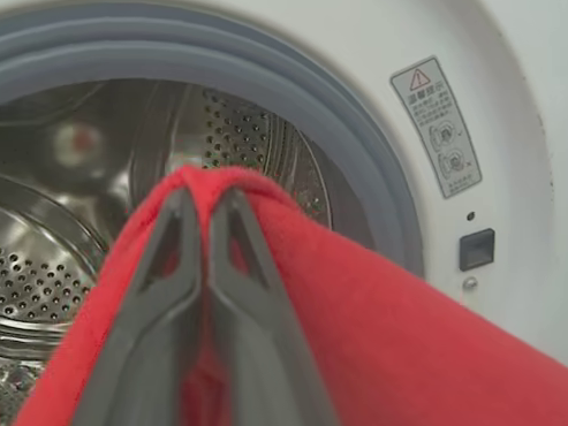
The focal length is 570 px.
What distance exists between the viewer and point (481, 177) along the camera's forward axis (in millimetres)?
332

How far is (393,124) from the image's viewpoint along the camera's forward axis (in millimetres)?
297

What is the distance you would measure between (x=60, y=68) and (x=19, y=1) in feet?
0.10

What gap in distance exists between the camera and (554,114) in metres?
0.31

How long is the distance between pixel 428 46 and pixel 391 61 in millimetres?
20

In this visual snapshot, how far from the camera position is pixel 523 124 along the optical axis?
0.31 m

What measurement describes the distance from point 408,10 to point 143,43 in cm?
12.6

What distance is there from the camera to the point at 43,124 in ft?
1.93

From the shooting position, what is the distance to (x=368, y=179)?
0.30m

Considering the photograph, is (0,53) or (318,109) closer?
(0,53)

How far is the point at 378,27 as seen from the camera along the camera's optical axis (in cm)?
27.1

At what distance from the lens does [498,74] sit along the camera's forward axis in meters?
0.30

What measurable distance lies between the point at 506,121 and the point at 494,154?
0.070 ft

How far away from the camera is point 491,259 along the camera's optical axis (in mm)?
359

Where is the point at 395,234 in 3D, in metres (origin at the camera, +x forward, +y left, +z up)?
(0.320, -0.059, -0.012)

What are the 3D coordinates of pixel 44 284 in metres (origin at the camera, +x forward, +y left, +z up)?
(0.630, 0.273, -0.084)

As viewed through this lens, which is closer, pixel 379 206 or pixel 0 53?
pixel 0 53

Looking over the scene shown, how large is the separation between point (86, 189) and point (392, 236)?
426 mm

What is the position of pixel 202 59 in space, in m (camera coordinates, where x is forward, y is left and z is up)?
(0.241, 0.036, 0.066)

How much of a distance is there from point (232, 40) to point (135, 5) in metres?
0.04
